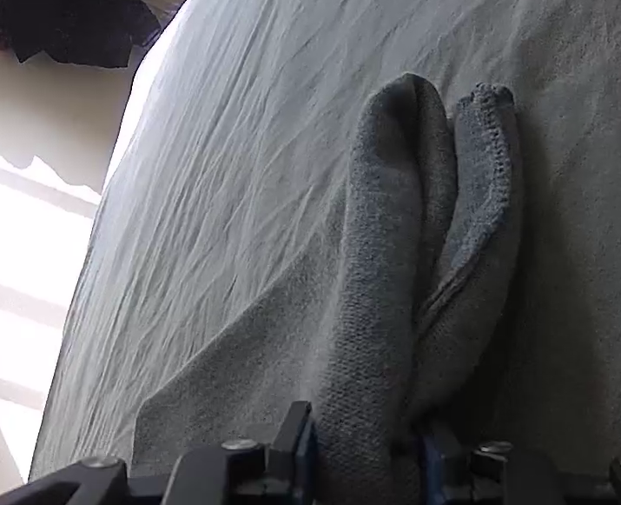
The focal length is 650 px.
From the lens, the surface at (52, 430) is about 1210 mm away.
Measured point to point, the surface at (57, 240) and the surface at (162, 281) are 1624 mm apart.
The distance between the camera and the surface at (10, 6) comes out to 2279 mm.
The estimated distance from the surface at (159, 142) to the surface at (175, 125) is 117 mm.
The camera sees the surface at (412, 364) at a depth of 140 mm.
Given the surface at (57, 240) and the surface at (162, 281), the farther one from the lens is the surface at (57, 240).
